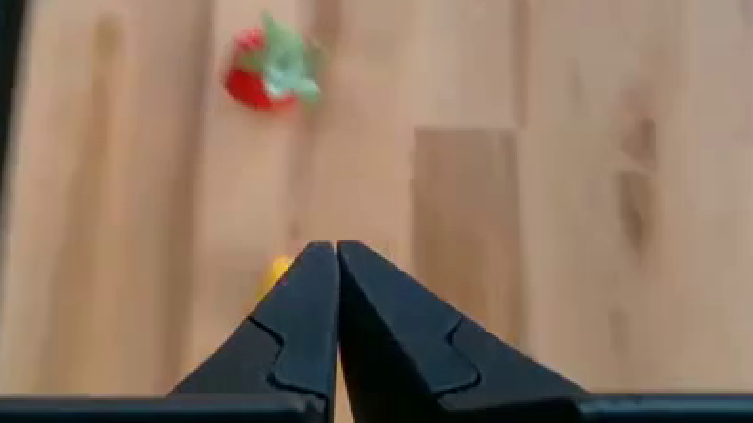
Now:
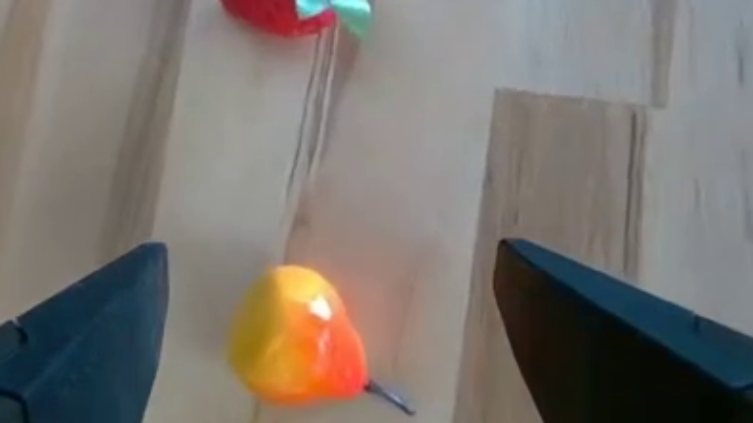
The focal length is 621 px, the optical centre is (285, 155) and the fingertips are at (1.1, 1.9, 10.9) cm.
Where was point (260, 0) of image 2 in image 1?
[247, 90]
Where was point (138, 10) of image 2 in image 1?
[172, 103]
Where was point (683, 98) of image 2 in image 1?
[538, 120]
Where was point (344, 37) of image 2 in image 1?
[305, 106]
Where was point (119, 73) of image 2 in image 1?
[164, 147]
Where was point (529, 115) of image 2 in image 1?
[437, 143]
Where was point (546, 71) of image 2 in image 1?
[446, 112]
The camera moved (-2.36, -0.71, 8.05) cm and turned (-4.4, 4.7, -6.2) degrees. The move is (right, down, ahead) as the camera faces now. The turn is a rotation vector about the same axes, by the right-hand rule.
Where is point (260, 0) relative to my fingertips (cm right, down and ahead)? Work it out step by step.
Match in image 1: (247, 90)
Lens distortion: small
With the camera's turn undone = (247, 90) rotated by (4.4, -4.7, 6.2) degrees = (205, 34)
Disparity in x = 205 - 260 = -55 px
Pixels from centre = 205 - 285 = -80 px
Depth = (focal length * move right - pixels from centre * move ahead) / disparity = (621 * (-2.36) - (-80) * 8.05) / (-55) = (-1465.56 - (-644)) / (-55) = -821.56 / (-55) = 14.9 cm
Right of the camera = (x - centre x) * depth / focal length = (260 - 285) * 14.9 / 621 = -0.6 cm
Down from the camera = (y - centre y) * depth / focal length = (0 - 155) * 14.9 / 621 = -3.7 cm
From the fingertips = (right, down, depth) - fingertips = (-0.6, -3.7, 14.9) - (1.1, 1.9, 10.9) = (-1.7, -5.6, 4.0) cm
If I closed now, would that point be between the fingertips? no
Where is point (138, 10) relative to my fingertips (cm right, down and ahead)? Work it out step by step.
Match in image 1: (172, 103)
Lens distortion: small
With the camera's turn undone = (172, 103) rotated by (4.4, -4.7, 6.2) degrees = (126, 38)
Disparity in y = 38 - 10 = 28 px
Pixels from centre = 38 - 155 = -117 px
Depth = (focal length * move down - pixels from centre * move ahead) / disparity = (621 * (-0.71) - (-117) * 8.05) / 28 = (-440.91 - (-941.85)) / 28 = 500.94 / 28 = 17.9 cm
Right of the camera = (x - centre x) * depth / focal length = (138 - 285) * 17.9 / 621 = -4.2 cm
Down from the camera = (y - centre y) * depth / focal length = (10 - 155) * 17.9 / 621 = -4.2 cm
From the fingertips = (right, down, depth) - fingertips = (-4.2, -4.2, 17.9) - (1.1, 1.9, 10.9) = (-5.3, -6.1, 7.0) cm
If I closed now, would that point be between the fingertips? no
